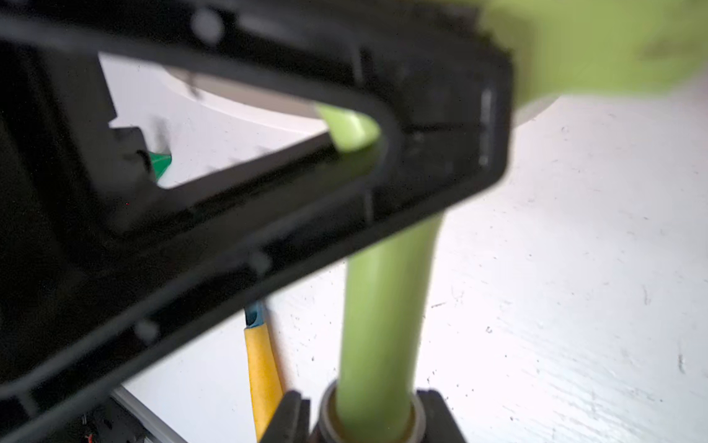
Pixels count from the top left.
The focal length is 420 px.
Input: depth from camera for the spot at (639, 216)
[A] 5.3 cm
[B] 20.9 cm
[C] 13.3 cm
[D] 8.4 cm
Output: B
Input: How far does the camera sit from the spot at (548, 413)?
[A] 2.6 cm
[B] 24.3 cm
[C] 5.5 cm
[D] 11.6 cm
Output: B
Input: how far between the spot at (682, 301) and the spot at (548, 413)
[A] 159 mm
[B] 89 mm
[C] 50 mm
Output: B
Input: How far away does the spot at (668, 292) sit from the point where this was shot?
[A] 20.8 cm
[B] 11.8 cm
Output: A
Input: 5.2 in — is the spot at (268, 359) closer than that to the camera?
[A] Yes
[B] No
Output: B
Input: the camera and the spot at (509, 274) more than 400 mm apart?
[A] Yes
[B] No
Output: B
